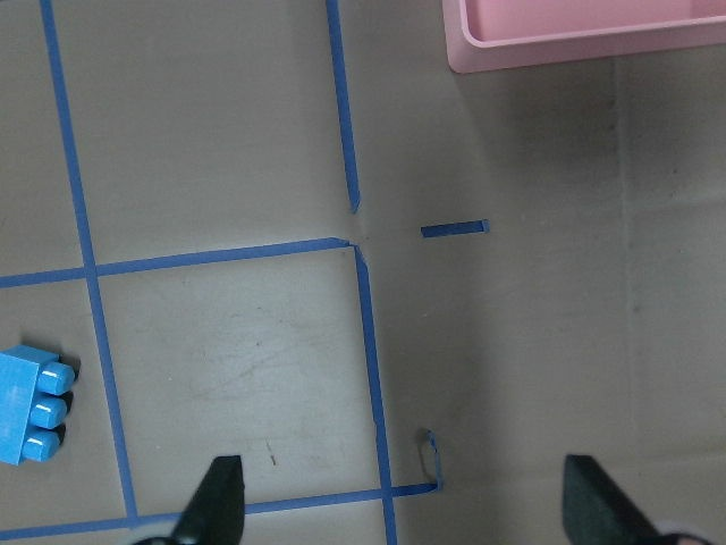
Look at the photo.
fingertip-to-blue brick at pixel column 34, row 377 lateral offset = 29.9 cm left.
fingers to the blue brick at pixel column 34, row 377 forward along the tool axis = 28.2 cm.
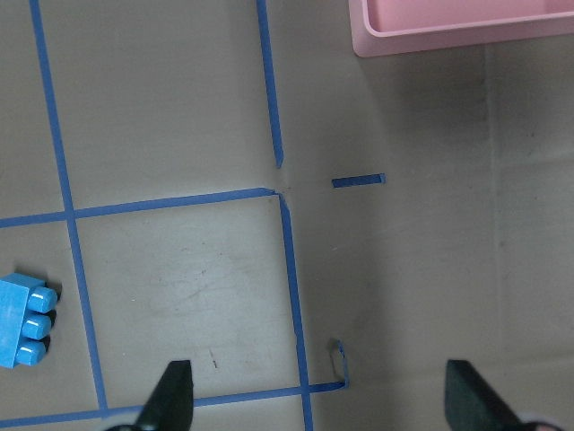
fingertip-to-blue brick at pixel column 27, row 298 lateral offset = 29.9 cm left.
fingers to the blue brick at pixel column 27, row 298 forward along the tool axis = 28.2 cm.
